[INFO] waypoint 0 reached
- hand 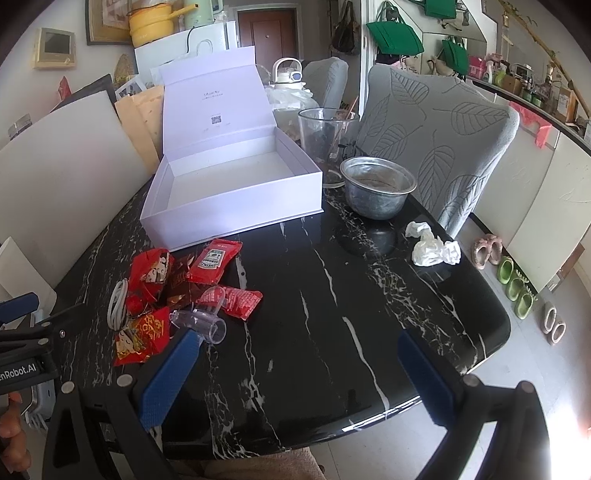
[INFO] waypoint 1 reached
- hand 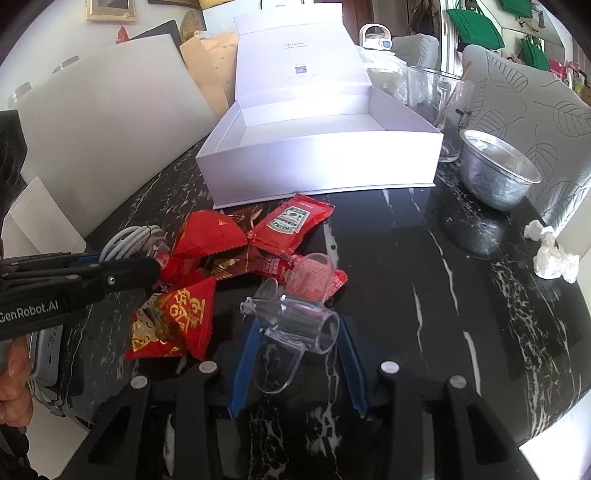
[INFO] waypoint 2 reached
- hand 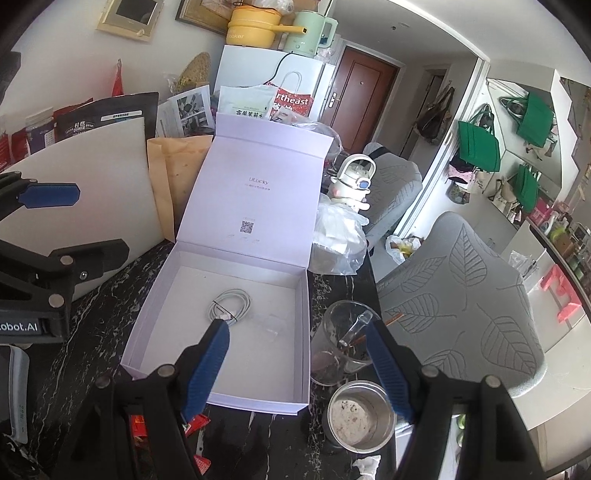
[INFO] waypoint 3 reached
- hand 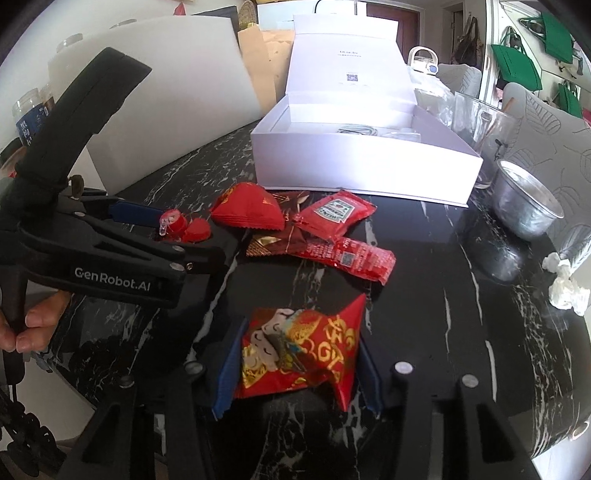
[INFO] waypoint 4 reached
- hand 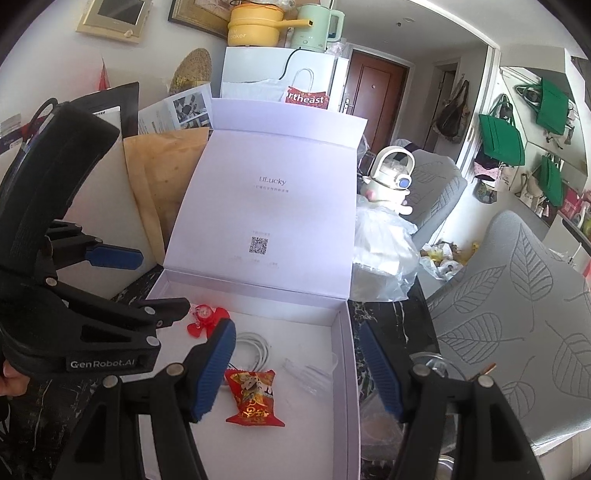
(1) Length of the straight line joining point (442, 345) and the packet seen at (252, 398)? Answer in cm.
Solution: 37.9 centimeters
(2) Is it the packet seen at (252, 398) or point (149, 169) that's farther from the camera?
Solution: point (149, 169)
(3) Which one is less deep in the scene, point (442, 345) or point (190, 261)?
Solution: point (190, 261)
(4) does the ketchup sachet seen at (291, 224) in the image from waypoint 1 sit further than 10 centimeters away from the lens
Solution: yes
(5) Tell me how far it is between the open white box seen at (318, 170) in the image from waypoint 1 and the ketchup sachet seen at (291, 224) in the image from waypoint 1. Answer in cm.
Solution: 6.1 centimeters
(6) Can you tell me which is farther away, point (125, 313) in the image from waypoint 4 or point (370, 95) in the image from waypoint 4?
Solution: point (370, 95) in the image from waypoint 4
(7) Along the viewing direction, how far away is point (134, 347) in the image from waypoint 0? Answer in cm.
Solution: 15.7 centimeters
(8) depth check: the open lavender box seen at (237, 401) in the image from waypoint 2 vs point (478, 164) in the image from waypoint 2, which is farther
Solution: point (478, 164) in the image from waypoint 2
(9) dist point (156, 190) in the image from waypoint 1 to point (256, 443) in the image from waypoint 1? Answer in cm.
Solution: 31.5 centimeters
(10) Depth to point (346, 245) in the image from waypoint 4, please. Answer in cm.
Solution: 28.1 centimeters
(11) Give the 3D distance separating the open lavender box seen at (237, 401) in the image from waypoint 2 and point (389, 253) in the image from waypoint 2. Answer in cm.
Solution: 202.2 centimeters
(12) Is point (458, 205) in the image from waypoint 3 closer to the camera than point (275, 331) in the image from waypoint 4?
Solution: yes
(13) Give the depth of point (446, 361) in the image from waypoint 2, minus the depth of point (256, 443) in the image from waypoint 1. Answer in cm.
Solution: 25.6 centimeters
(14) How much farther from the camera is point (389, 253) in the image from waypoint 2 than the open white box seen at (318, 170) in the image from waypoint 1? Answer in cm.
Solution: 181.7 centimeters
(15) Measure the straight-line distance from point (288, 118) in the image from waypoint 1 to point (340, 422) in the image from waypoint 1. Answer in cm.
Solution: 40.3 centimeters
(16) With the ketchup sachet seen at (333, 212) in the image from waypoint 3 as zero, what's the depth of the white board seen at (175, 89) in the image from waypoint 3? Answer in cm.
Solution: 9.9 centimeters
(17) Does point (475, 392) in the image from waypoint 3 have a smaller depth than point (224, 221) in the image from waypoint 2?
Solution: yes
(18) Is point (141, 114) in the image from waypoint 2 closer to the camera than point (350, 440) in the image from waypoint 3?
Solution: no
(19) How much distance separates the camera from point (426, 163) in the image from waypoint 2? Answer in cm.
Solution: 186.0 centimeters
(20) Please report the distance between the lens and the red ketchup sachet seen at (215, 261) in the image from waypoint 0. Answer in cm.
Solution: 23.8 centimeters
